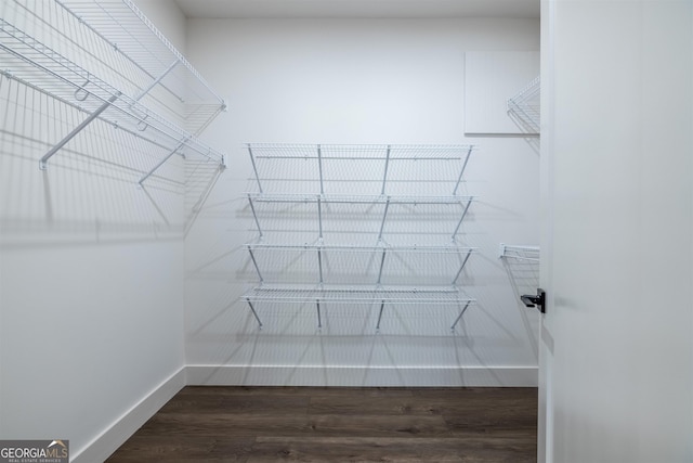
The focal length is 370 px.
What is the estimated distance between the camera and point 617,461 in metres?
0.80

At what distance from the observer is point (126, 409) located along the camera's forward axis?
187 centimetres

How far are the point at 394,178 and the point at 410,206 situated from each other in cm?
22

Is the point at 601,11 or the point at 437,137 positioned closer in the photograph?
the point at 601,11

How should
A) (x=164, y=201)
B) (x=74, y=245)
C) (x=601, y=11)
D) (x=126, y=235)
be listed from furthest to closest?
(x=164, y=201)
(x=126, y=235)
(x=74, y=245)
(x=601, y=11)

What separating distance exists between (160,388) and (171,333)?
1.07ft

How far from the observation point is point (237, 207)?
8.34ft

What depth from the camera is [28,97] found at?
1284 millimetres

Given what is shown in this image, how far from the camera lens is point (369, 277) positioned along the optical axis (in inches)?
100

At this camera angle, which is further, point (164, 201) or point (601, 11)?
point (164, 201)

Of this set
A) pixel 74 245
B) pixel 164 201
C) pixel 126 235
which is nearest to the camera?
pixel 74 245

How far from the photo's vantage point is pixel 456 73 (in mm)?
2531

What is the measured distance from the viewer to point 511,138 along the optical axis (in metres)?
2.55

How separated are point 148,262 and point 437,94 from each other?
6.97ft

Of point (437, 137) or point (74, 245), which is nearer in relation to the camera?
point (74, 245)

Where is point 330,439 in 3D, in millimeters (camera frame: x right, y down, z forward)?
(-81, 1069, 1886)

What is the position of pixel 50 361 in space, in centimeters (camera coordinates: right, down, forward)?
(-112, 49, 138)

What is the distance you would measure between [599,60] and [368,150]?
170 cm

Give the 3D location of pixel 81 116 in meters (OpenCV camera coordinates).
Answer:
(-1.13, -0.49, 1.56)

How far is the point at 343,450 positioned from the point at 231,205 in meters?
1.66

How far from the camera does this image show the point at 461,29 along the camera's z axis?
2.52 metres

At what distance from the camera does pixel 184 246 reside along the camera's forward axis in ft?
8.29

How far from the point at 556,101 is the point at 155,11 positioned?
2.20 meters
